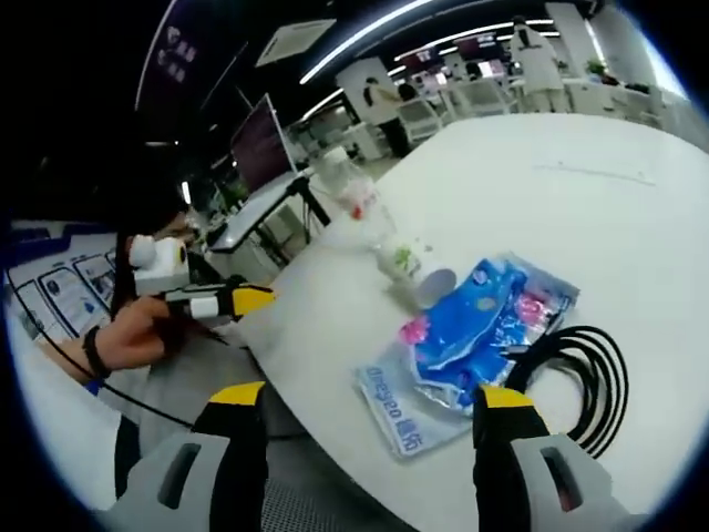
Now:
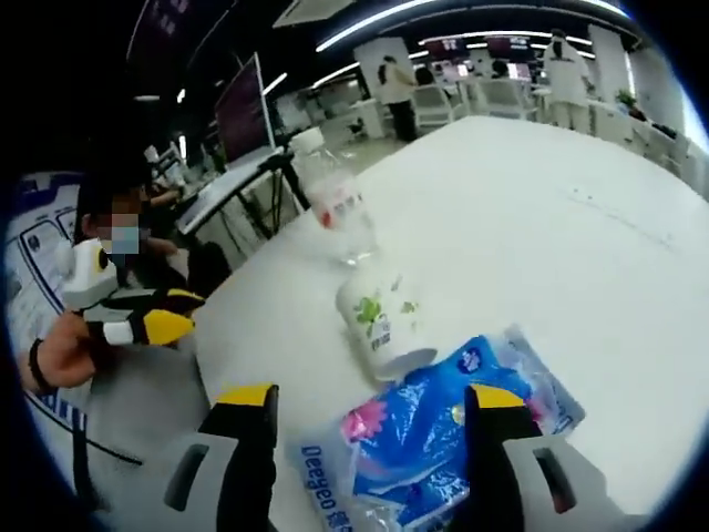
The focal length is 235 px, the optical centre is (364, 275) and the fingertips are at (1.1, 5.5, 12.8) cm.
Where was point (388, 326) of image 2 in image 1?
[418, 259]
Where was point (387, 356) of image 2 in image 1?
[421, 277]
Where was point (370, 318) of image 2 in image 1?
[405, 258]
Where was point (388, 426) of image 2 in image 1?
[433, 329]
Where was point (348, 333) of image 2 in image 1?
[390, 285]
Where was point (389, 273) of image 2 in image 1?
[411, 232]
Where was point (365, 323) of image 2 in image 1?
[401, 263]
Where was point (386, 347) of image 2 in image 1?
[419, 272]
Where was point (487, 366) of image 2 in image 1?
[493, 276]
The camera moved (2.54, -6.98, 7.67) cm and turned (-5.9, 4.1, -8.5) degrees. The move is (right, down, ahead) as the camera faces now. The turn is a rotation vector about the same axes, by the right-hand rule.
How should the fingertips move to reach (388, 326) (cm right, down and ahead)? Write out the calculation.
Same point in image 1: (418, 259)
Lens distortion: small
Without the rotation = (418, 259) rotated by (5.9, -4.1, 8.5) degrees = (405, 242)
Disparity in y = 242 − 326 = -84 px
Pixels from centre = 242 − 275 = -33 px
Depth = (focal length × move down − pixels from centre × move ahead) ÷ disparity = (235 × (-6.98) − (-33) × 7.67) ÷ (-84) = (-1640.3 − (-253.11)) ÷ (-84) = -1387.19 ÷ (-84) = 16.5 cm
Right of the camera = (x − centre x) × depth ÷ focal length = (388 − 364) × 16.5 ÷ 235 = 1.7 cm
Down from the camera = (y − centre y) × depth ÷ focal length = (326 − 275) × 16.5 ÷ 235 = 3.6 cm
Offset = (right, down, depth) − fingertips = (1.7, 3.6, 16.5) − (1.1, 5.5, 12.8) = (0.6, -1.9, 3.7) cm
Between the fingers? no
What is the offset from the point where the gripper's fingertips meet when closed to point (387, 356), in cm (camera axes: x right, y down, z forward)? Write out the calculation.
Same point in image 1: (421, 277)
Lens distortion: small
Without the rotation = (421, 277) rotated by (5.9, -4.1, 8.5) degrees = (405, 260)
Disparity in y = 260 − 356 = -96 px
Pixels from centre = 260 − 275 = -15 px
Depth = (focal length × move down − pixels from centre × move ahead) ÷ disparity = (235 × (-6.98) − (-15) × 7.67) ÷ (-96) = (-1640.3 − (-115.05)) ÷ (-96) = -1525.25 ÷ (-96) = 15.9 cm
Right of the camera ≈ 1.6 cm
Down from the camera ≈ 5.7 cm
Offset = (right, down, depth) − fingertips = (1.6, 5.7, 15.9) − (1.1, 5.5, 12.8) = (0.5, 0.2, 3.1) cm
Between the fingers? no
